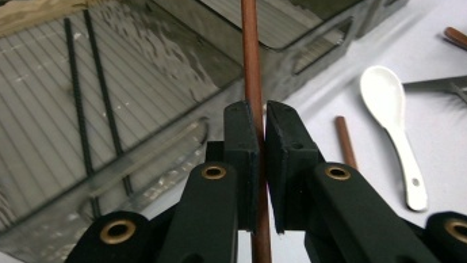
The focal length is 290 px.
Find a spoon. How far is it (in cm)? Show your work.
Pixel: (382, 87)
Edges: (374, 67), (421, 210)
Apparent size = √((421 - 374)² + (210 - 67)²) = 151 px
Actual size ≈ 13.2 cm
Depth = focal length · actual size / apparent size = 290 · 13.2 / 151 = 25.4 cm
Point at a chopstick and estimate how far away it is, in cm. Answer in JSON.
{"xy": [260, 236], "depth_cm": 8.8}
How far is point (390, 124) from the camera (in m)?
0.255
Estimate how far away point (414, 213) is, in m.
0.218
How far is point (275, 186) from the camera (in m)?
0.083
